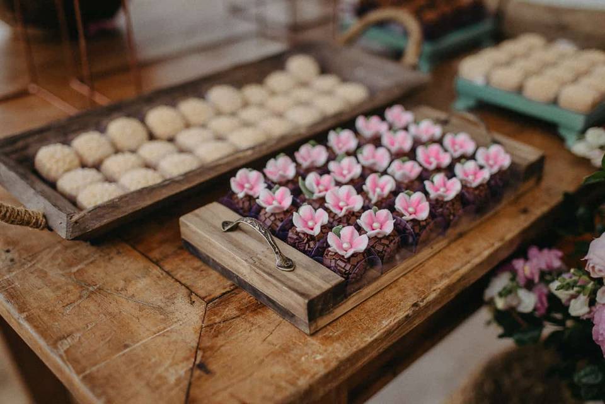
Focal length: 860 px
From the look of it, the white coconut truffle at (x=77, y=181) is 69.3 cm from the camera.
Seen from the camera, the wooden serving board at (x=314, y=278) lies at a depth of 58.6 cm.
Ranking point (x=72, y=230) and point (x=510, y=290) by depth, the farther comes out as point (x=510, y=290).
The additional distance from the camera to the teal painted tray at (x=434, y=45), beyond the ornate metal handle at (x=266, y=235), is 38.0 cm.
In camera coordinates, point (x=409, y=234) has a depth of 63.4 cm.
Between the ornate metal handle at (x=266, y=235) and the wooden serving board at (x=314, y=278), the distance is 4.6 cm.
From the look of it, point (x=14, y=277) is 63.8 cm from the camera.
